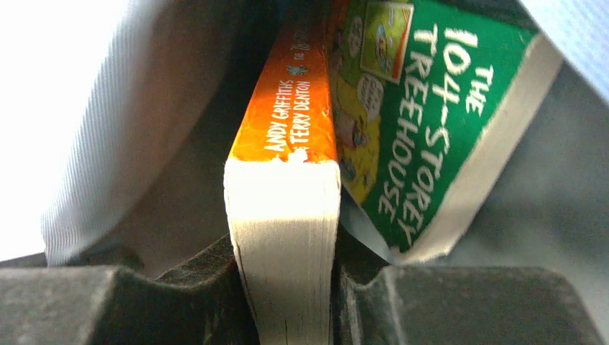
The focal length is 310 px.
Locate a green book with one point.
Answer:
[438, 122]

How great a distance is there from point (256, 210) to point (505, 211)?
16.0 cm

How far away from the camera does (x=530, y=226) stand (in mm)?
162

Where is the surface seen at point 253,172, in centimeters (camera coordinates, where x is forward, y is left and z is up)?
(6.5, 1.1, 0.0)

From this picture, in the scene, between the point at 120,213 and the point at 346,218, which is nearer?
the point at 120,213

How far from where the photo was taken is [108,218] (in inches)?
3.96

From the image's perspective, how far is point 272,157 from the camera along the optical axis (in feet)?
0.22

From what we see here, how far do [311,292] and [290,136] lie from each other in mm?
42

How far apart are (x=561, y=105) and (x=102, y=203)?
19.4cm

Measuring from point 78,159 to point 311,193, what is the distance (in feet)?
0.22

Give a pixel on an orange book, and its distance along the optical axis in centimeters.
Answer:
[287, 108], 8.9 centimeters

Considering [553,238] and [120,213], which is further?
[553,238]

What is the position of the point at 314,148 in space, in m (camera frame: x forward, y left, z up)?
(0.071, -0.002, 0.006)

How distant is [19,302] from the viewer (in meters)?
0.03

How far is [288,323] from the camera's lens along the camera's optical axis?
0.09 m

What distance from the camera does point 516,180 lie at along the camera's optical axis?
16.6 centimetres

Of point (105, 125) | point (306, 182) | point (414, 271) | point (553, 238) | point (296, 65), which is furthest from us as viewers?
point (553, 238)

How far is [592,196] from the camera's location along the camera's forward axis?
13.8cm

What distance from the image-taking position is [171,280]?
6.8cm
